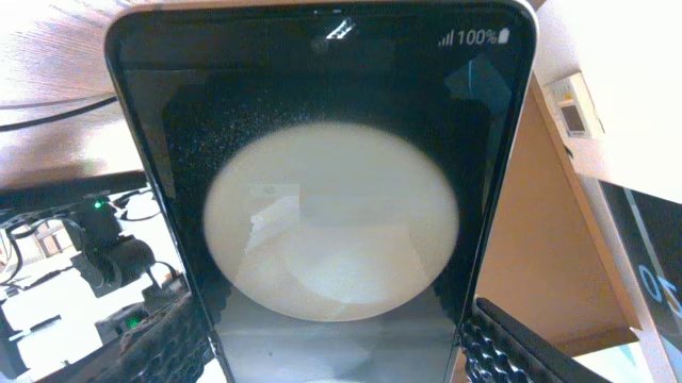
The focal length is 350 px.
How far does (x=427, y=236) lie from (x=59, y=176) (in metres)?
0.503

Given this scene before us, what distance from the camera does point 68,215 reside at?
478 mm

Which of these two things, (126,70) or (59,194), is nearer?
(126,70)

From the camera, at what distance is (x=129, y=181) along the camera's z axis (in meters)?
0.556

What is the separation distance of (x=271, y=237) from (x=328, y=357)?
0.043 metres

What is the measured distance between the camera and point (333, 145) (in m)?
0.065

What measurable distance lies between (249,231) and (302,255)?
0.50 inches

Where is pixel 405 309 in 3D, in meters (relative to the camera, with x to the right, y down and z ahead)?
(0.016, 0.029, 0.086)

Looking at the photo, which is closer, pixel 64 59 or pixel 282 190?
pixel 282 190

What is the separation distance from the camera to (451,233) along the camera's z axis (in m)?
0.075

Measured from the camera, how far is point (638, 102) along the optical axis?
0.474 meters

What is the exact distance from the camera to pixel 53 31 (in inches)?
7.21

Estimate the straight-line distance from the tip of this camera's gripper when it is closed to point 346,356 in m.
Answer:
0.012

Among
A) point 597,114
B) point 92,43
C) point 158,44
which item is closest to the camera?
point 158,44

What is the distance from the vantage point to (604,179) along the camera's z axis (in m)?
0.682

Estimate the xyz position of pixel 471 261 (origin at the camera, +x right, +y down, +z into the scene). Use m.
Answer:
(0.030, 0.016, 0.080)

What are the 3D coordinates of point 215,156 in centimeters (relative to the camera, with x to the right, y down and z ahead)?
(-2.5, -0.7, 6.7)

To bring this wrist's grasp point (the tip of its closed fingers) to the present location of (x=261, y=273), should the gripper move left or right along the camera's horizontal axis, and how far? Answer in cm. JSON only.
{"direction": "left", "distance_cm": 1.8}

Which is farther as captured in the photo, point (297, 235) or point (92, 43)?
point (92, 43)

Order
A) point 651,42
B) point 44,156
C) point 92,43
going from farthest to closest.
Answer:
1. point 651,42
2. point 44,156
3. point 92,43

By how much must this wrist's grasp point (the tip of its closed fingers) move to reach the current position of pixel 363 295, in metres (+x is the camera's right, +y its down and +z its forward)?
(0.006, -0.009, -0.012)

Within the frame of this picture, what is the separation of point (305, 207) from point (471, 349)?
61mm

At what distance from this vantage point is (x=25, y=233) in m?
0.462

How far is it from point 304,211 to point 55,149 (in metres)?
0.380

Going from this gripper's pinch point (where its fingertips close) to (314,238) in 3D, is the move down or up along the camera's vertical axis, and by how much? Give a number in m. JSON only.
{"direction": "up", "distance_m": 0.024}

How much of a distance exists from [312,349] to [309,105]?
66mm

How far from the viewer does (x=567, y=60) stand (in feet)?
2.057
